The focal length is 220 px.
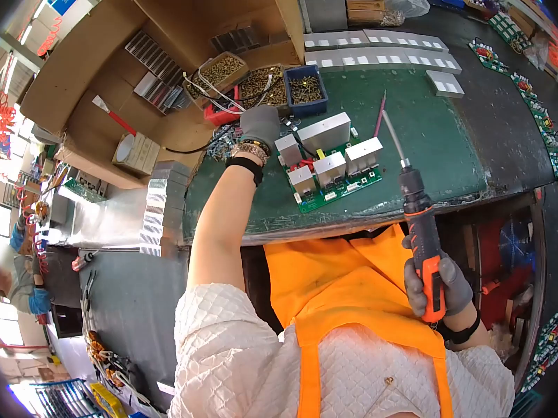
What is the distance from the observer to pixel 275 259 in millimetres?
568

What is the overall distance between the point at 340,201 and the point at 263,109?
25.8 centimetres

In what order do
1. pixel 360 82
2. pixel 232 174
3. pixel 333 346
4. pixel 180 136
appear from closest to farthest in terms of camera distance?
1. pixel 333 346
2. pixel 232 174
3. pixel 360 82
4. pixel 180 136

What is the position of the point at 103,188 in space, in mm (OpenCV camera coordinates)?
(-707, -77, 646)

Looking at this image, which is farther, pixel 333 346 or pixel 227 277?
pixel 227 277

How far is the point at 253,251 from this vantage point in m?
0.86

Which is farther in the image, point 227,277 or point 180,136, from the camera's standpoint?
point 180,136

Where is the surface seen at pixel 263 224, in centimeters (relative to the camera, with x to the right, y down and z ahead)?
(-3.3, 3.4, 46.5)

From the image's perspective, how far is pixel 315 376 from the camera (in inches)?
6.72

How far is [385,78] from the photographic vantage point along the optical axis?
18.29 inches

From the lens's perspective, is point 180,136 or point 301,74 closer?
point 301,74

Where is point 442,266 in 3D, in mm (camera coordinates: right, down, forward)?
(195, 71, 195)

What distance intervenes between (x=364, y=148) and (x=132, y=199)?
0.74 metres

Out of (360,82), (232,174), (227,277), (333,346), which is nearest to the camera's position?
(333,346)

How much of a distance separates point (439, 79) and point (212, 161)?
0.69 m

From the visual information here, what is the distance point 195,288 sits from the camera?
0.23 meters

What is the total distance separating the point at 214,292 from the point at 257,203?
27.8cm

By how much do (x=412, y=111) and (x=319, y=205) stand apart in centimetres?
35.3

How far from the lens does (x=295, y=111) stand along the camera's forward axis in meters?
0.50

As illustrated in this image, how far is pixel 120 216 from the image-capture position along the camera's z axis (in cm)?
63.0

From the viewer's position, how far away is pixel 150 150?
57.3 cm

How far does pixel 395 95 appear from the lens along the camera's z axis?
0.45m

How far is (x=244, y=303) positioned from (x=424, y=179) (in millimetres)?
438
